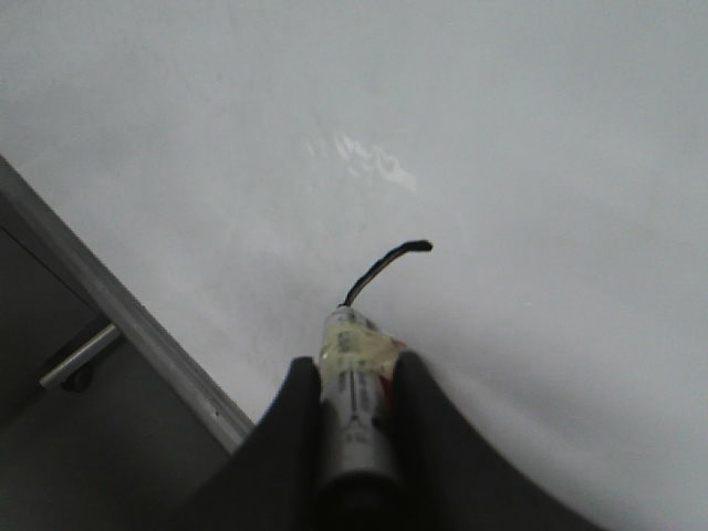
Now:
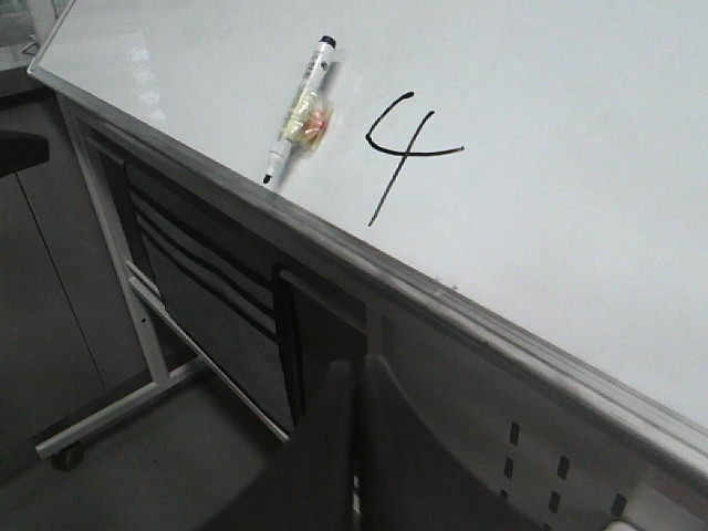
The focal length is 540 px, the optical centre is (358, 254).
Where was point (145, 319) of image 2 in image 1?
hidden
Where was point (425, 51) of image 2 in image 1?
[425, 130]
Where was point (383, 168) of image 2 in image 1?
hidden
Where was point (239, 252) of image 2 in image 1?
hidden
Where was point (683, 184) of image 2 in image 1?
out of view
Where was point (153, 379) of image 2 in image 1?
hidden
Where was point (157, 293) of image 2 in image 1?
hidden
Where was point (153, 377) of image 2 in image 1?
hidden
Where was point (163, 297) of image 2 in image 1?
hidden
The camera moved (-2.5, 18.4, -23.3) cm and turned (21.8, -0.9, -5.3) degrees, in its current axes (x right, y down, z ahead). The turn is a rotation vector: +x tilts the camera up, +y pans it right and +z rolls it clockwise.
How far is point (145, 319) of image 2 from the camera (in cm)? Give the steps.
Match in image 1: hidden, so can't triangulate
Depth by eye ~ 125.6 cm
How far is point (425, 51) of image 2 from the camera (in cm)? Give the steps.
Match in image 1: (425, 130)
Lens distortion: small
With the camera's turn undone = (425, 130) rotated by (-21.8, 0.9, 5.3) degrees = (434, 345)
Disparity in y = 345 - 51 = 294 px
Pixels from centre = 345 - 254 = 91 px
Depth = (focal length * move down - pixels from centre * move ahead) / disparity = (540 * 18.4 - 91 * (-23.3)) / 294 = (9936 - (-2120.3)) / 294 = 12056.3 / 294 = 41.0 cm
